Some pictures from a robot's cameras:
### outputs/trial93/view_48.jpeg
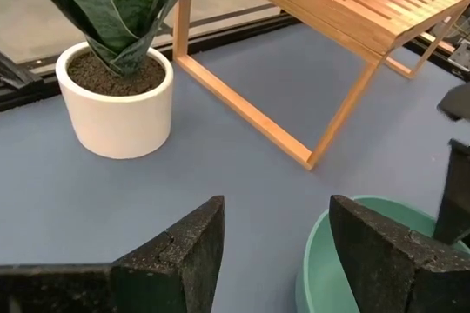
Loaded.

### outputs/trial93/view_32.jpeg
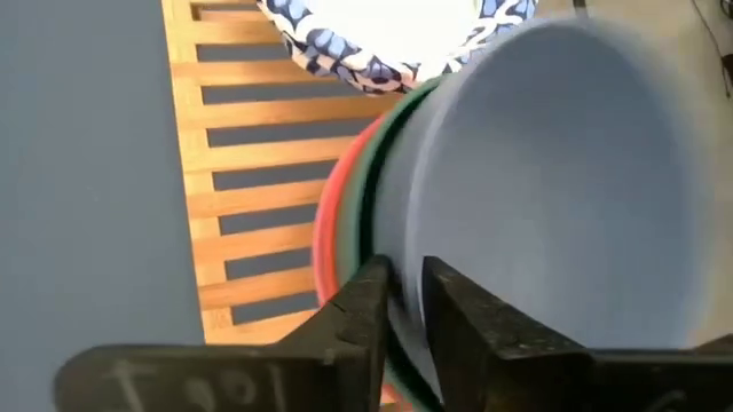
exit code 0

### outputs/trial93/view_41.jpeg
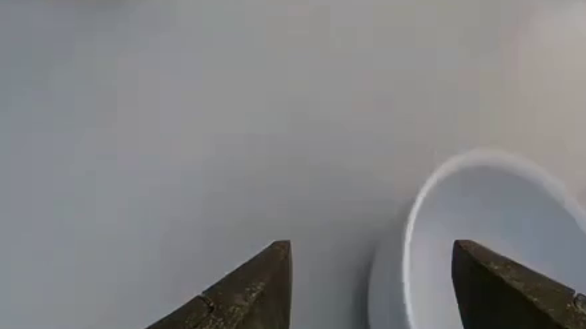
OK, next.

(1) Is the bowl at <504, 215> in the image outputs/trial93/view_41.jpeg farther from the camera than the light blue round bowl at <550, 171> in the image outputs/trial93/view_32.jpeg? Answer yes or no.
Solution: yes
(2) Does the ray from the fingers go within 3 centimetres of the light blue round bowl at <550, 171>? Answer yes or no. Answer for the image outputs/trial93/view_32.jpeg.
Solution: no
